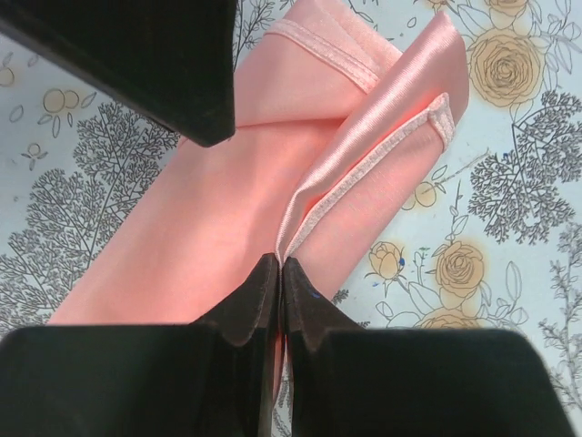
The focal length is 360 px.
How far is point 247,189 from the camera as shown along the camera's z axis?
164mm

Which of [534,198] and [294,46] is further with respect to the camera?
[534,198]

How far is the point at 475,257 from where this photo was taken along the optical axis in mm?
183

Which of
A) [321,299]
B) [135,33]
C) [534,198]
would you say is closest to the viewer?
[135,33]

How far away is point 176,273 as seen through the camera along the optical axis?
162 mm

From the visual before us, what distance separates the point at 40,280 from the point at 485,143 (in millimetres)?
230

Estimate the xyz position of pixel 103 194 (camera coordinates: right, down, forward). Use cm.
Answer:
(-8.6, -1.3, 16.8)

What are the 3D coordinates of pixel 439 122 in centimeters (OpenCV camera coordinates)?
(6.6, -4.2, 15.1)

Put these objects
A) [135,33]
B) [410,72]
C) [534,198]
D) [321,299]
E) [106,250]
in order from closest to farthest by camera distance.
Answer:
[135,33] → [321,299] → [410,72] → [106,250] → [534,198]

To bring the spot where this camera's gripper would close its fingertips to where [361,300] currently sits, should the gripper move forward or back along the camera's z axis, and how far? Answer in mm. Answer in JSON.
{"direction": "forward", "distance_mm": 30}

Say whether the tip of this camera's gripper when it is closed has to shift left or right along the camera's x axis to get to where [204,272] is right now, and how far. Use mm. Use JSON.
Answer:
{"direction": "left", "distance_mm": 35}

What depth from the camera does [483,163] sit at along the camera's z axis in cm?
18.3

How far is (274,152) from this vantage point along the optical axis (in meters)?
0.17

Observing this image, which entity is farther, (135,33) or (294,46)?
(294,46)

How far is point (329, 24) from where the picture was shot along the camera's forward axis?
15.7 cm

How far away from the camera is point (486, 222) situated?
18.3 centimetres

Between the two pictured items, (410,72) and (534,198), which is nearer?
(410,72)

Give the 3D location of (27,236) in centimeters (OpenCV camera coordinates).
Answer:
(-12.0, 0.7, 16.5)

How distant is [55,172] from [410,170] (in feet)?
0.54

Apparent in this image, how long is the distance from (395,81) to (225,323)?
0.12 m

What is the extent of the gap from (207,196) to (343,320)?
0.321 ft

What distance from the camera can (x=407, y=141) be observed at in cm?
15.2

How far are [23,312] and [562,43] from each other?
0.990 feet

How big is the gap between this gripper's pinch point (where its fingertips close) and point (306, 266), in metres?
0.01

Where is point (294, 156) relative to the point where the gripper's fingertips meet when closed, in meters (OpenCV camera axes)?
(0.006, -0.048, 0.017)

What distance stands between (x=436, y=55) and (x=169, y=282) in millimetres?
151

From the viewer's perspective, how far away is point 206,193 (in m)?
0.16
